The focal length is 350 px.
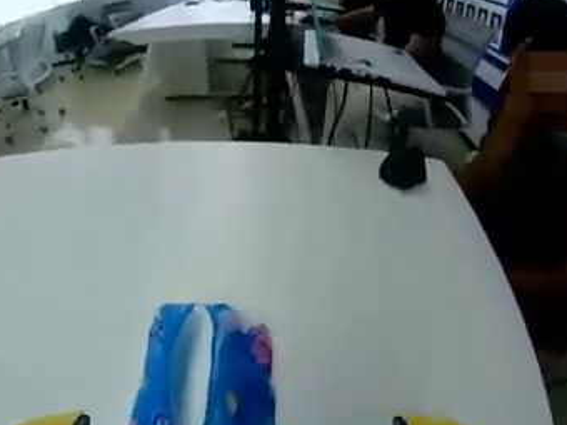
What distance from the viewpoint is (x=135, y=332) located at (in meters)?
0.284

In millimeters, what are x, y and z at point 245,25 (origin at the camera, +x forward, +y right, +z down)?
(1591, -153, -942)

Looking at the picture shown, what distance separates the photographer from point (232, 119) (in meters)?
2.419

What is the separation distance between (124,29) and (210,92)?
115.9 cm

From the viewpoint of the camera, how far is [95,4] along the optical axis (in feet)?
11.676

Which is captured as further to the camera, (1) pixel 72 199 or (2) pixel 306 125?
(2) pixel 306 125

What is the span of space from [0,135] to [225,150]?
3.006 metres

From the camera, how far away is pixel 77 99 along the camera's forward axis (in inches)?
112.02

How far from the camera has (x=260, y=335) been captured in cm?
26.7

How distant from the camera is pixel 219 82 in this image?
298.4 cm

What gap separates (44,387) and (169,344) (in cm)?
14.2

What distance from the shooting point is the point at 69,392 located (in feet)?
0.748

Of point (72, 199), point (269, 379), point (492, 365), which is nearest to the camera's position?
point (269, 379)

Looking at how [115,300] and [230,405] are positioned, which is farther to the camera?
[115,300]

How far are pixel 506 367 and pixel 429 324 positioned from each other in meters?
0.100

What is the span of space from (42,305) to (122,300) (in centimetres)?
9.3

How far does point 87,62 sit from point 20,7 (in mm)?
1743

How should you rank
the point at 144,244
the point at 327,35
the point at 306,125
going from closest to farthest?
the point at 144,244 → the point at 327,35 → the point at 306,125

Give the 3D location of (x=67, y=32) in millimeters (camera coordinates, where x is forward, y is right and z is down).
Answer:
(3200, -2378, -2255)

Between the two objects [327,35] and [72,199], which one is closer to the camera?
[72,199]

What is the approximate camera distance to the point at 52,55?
330.3 cm

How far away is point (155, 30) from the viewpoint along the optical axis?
160.7cm

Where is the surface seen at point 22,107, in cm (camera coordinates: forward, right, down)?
(235.9, -217.7, -102.7)
